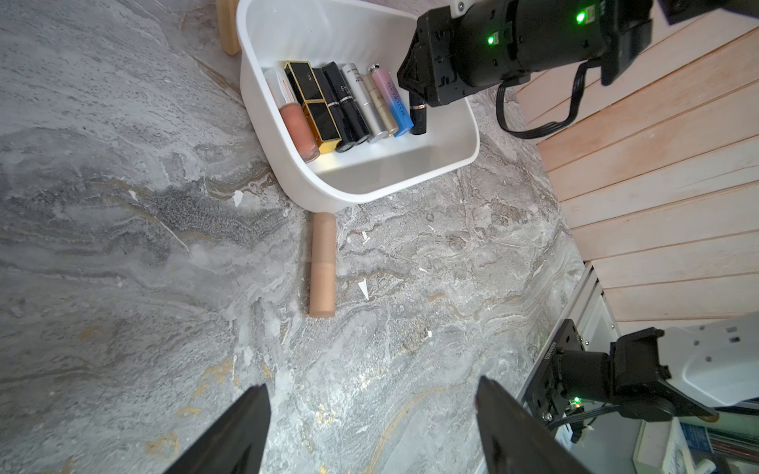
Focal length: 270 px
- Would it be wrong to say the gripper is to the right of the black lipstick @ column 419, row 119 in the wrist camera image?
- Yes.
- If someone wants to set a spoon beside the black lipstick @ column 419, row 119 on the same side as the gripper, which side, right or left, in the camera's view should they use?
- Left.
